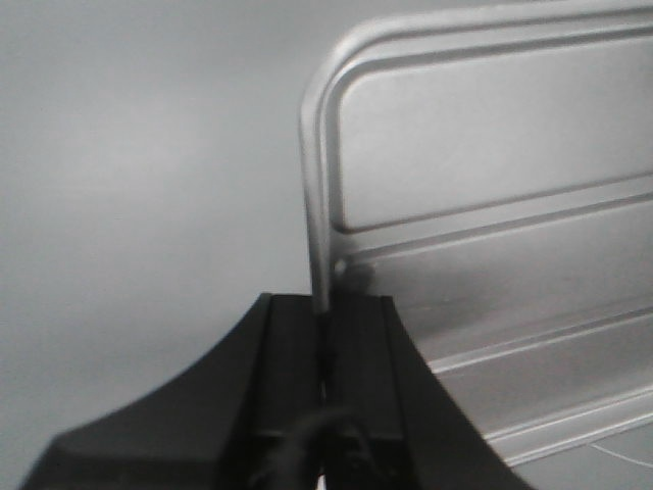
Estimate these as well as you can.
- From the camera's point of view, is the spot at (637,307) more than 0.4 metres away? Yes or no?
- no
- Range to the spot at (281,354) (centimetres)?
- about 9.7 centimetres
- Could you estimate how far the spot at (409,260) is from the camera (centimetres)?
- about 13.2 centimetres
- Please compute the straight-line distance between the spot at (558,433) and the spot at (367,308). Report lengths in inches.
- about 4.1 inches
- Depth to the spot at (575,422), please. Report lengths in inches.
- about 6.6 inches
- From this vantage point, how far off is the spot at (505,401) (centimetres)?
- about 16.0 centimetres
